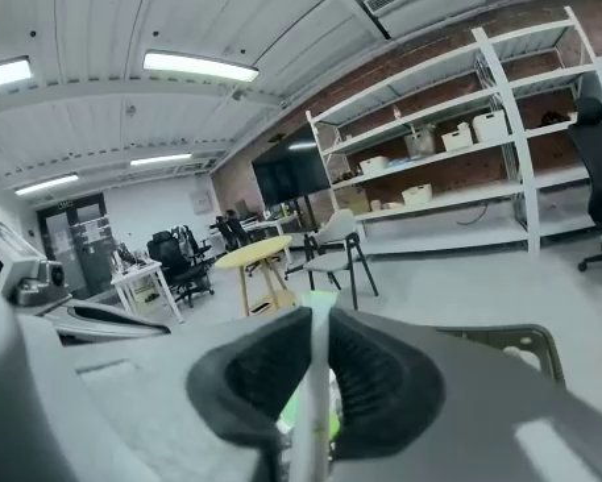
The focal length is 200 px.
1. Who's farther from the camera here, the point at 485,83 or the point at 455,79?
The point at 455,79 is farther.
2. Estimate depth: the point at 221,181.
I'd estimate 5.46 m.
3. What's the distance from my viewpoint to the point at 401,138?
Roughly 2.04 m.
